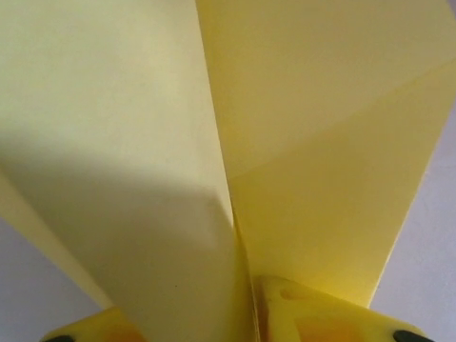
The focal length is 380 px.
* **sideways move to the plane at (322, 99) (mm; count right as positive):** 21
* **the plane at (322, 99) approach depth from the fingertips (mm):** 18
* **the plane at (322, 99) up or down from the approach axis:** up
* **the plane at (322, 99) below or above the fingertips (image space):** above
